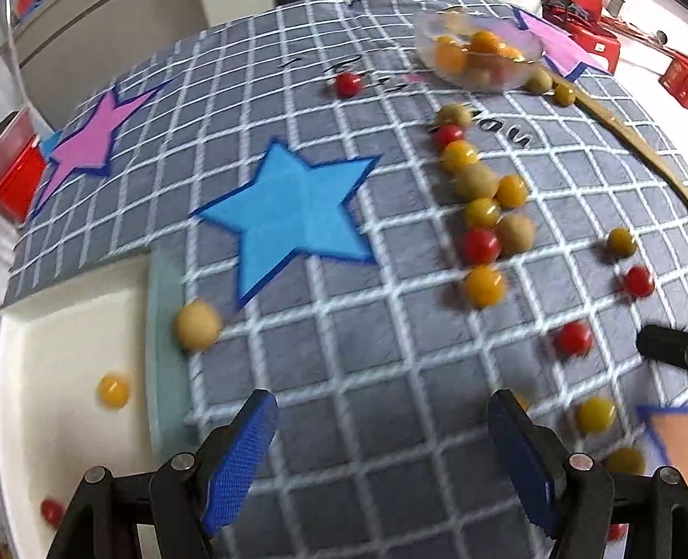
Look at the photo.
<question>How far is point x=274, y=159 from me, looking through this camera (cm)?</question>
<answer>23.2 cm.</answer>
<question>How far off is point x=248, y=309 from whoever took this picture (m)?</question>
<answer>0.184 m.</answer>
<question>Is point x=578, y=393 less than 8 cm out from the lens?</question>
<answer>No.</answer>
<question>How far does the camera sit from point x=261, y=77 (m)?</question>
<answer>0.290 m.</answer>
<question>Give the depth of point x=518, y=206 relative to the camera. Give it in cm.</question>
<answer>19.6 cm.</answer>
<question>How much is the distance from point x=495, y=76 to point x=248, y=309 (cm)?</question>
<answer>26.1 cm.</answer>
